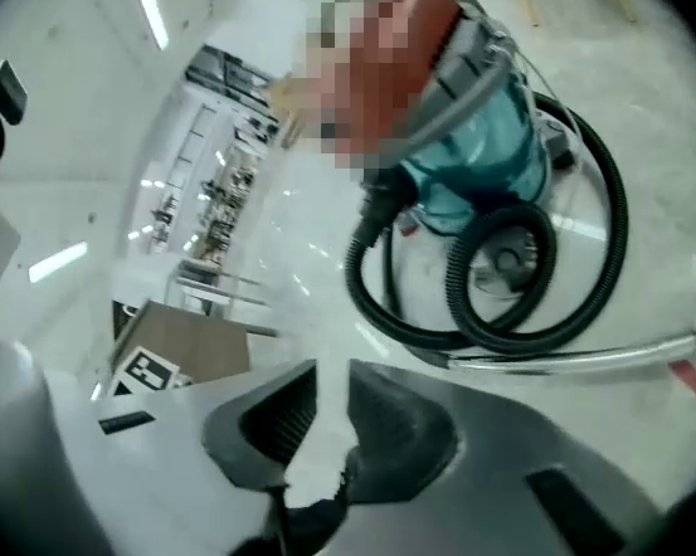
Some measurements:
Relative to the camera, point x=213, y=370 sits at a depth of 621 millimetres.
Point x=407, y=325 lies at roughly 310 millimetres from the camera.
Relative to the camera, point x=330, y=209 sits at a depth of 1006 millimetres.
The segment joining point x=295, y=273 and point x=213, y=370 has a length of 693 millimetres.
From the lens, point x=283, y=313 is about 1115 millimetres away.
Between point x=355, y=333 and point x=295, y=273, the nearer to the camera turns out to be point x=355, y=333.
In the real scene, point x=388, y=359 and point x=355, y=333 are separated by 149 millimetres, point to point.
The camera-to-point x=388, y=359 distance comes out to 496 millimetres.
